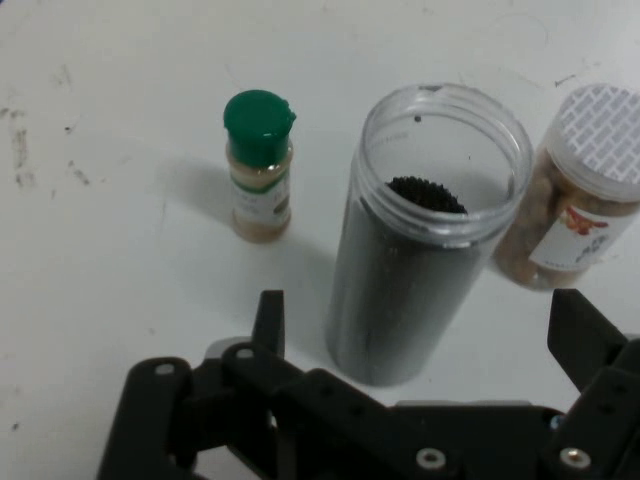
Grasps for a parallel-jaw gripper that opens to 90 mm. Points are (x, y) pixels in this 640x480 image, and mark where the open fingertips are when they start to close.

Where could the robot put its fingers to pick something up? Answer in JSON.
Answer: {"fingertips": [[327, 165], [537, 236]]}

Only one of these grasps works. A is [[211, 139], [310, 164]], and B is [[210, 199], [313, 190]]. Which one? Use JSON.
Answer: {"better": "A", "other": "slips"}

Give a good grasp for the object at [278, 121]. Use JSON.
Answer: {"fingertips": [[205, 154], [315, 149]]}

